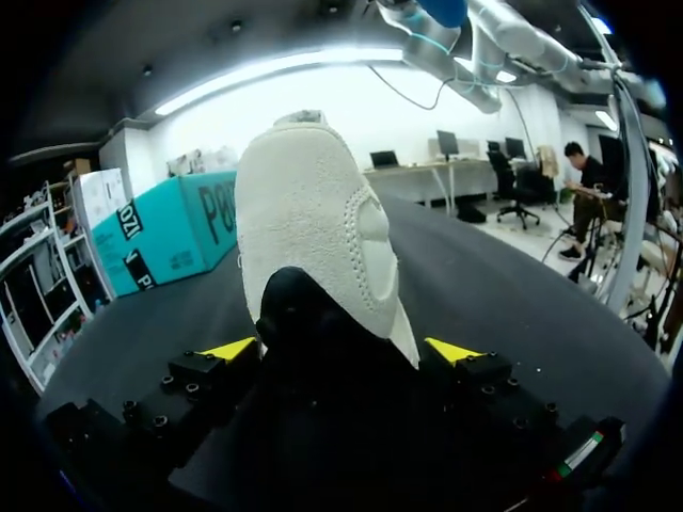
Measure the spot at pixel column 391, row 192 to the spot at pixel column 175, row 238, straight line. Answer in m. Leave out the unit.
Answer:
3.22
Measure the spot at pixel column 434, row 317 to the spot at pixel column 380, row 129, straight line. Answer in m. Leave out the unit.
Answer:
3.23
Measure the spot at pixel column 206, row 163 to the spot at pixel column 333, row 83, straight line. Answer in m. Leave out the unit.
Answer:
2.08
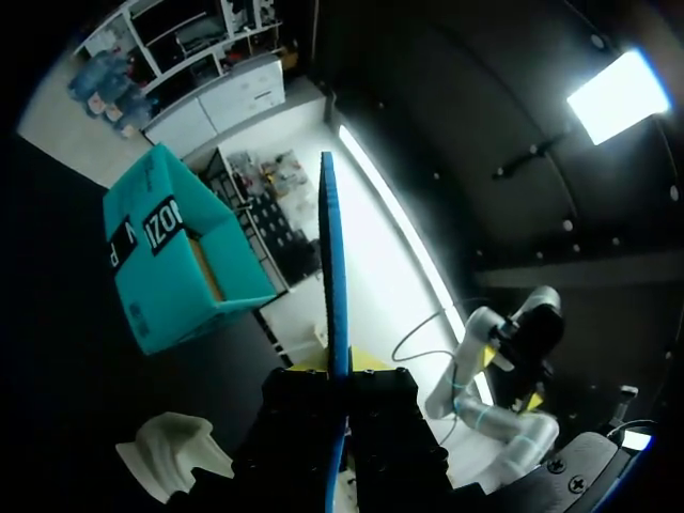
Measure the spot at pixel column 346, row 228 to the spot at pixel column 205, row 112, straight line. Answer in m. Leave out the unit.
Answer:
2.54
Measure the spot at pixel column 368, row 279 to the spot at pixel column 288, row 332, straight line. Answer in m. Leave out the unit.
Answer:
1.34
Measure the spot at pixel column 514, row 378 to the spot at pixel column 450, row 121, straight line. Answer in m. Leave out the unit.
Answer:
4.34
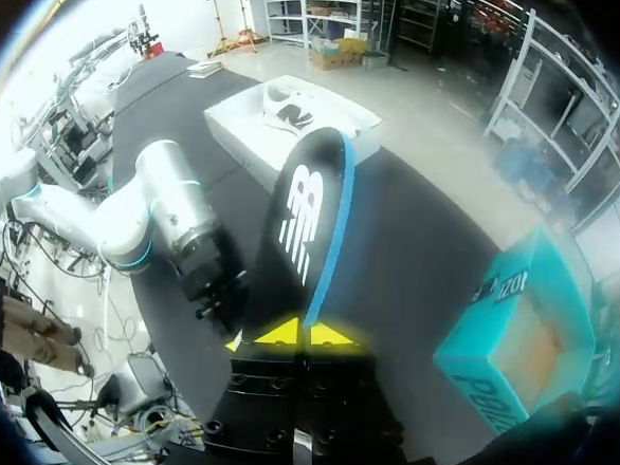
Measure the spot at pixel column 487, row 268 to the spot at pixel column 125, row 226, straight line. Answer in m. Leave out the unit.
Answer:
0.69
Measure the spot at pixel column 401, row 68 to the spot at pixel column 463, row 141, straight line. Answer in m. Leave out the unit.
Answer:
1.78
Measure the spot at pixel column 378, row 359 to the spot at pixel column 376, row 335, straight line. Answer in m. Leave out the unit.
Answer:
0.04
